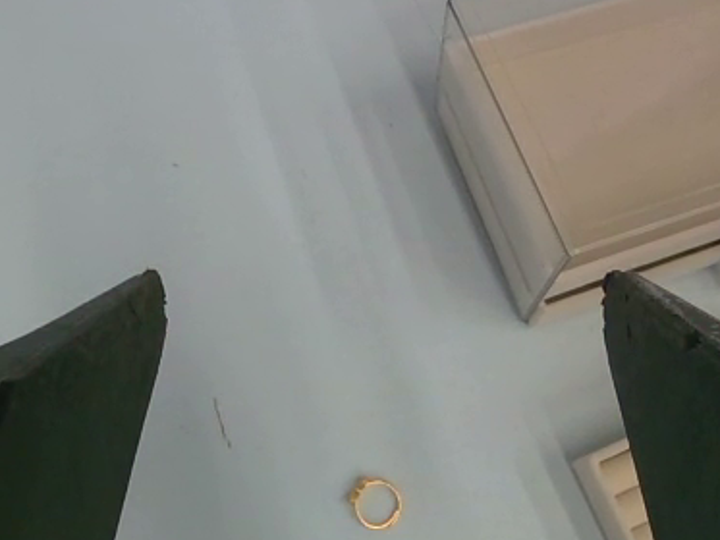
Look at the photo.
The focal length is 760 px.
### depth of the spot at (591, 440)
372 millimetres

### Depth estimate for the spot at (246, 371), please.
387 millimetres

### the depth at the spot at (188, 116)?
436 millimetres

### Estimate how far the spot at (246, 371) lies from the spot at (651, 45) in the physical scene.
276 millimetres

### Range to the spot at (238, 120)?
434 millimetres

